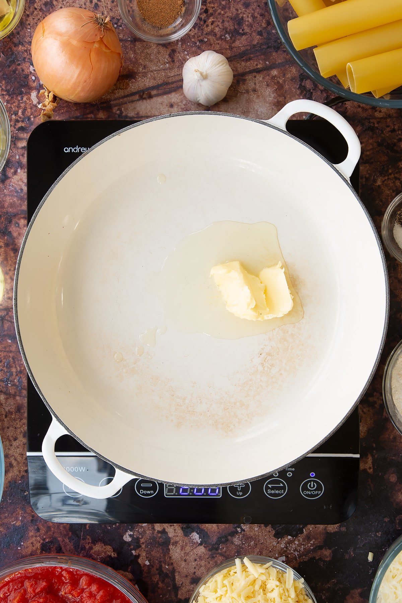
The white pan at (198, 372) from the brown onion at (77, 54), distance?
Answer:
27.3cm.
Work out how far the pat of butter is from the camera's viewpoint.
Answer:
42.5cm.
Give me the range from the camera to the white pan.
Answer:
45.0cm.
